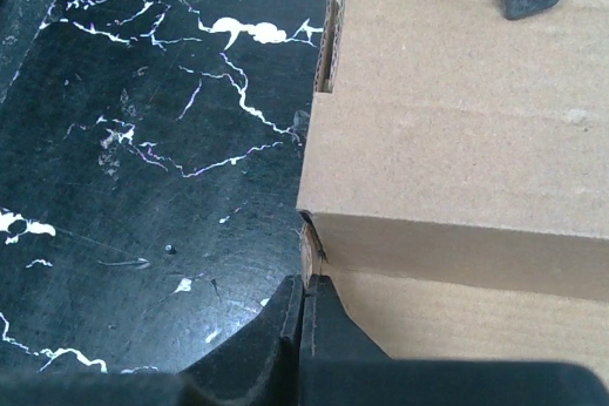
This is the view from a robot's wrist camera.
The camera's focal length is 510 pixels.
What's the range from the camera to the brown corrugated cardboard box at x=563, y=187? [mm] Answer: Around 113 mm.
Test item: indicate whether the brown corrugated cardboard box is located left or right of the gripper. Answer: Right.
